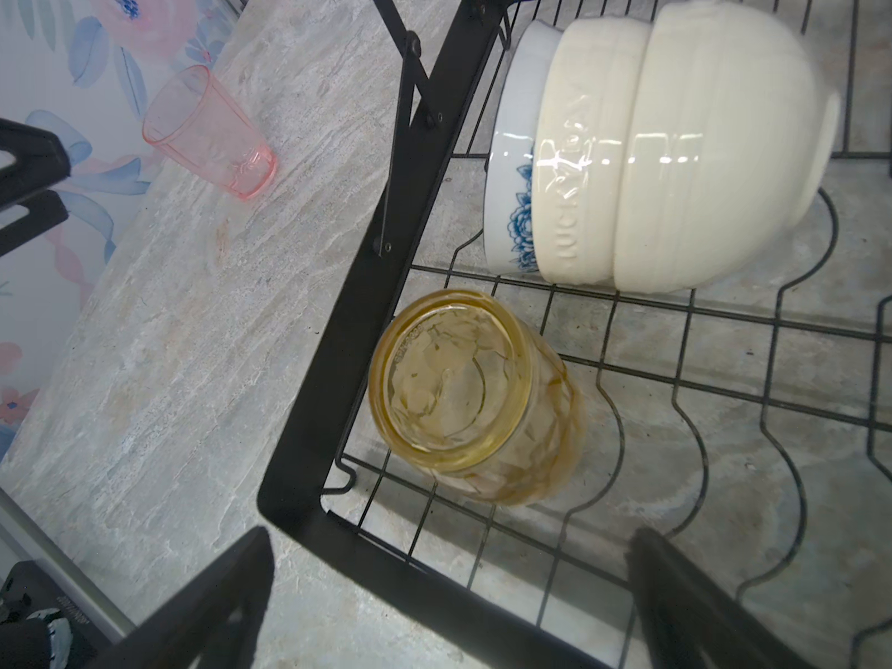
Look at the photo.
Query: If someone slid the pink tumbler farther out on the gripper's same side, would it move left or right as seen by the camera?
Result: left
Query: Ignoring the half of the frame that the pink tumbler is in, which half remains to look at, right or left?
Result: right
